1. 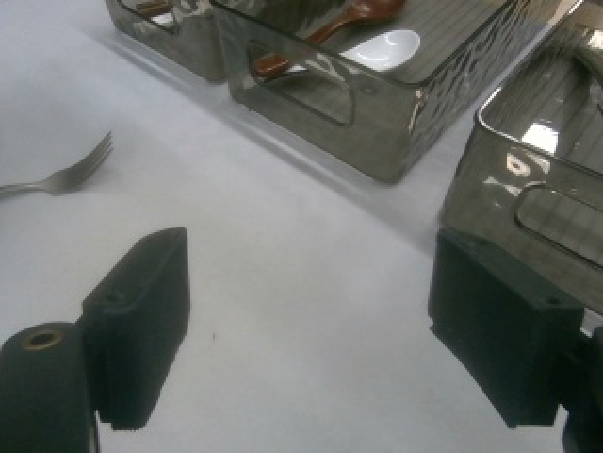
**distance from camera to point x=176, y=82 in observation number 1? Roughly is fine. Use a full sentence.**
Point x=176, y=82 in observation number 1 has a depth from the camera of 332 millimetres.

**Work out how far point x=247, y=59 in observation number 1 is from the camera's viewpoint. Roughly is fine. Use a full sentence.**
The camera is separated from point x=247, y=59 in observation number 1 by 269 millimetres.

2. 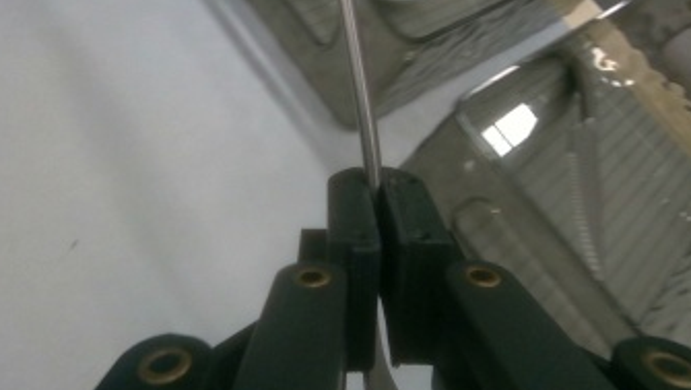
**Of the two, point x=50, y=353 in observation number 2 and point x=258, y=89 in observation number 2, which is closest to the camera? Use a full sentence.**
Looking at point x=50, y=353 in observation number 2 and point x=258, y=89 in observation number 2, the camera sits closer to point x=50, y=353 in observation number 2.

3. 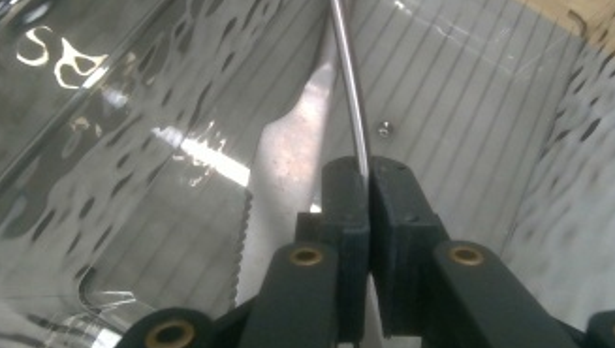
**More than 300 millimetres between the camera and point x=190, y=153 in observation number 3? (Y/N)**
N.

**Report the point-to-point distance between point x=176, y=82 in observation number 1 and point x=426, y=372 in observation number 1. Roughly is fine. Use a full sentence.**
The vector from point x=176, y=82 in observation number 1 to point x=426, y=372 in observation number 1 has a length of 283 millimetres.

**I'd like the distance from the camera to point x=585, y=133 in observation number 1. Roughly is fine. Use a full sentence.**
Point x=585, y=133 in observation number 1 lies at roughly 287 millimetres from the camera.

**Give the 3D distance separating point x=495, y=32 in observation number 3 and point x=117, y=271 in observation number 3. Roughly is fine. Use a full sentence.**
Measured in 3D, the distance from point x=495, y=32 in observation number 3 to point x=117, y=271 in observation number 3 is 216 millimetres.

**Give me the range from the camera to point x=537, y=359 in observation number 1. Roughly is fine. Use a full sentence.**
The range from the camera to point x=537, y=359 in observation number 1 is 73 millimetres.

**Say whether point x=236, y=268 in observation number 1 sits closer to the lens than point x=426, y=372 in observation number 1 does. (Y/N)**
N.

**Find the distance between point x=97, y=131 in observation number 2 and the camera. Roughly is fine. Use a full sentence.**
Point x=97, y=131 in observation number 2 is at a depth of 200 millimetres.

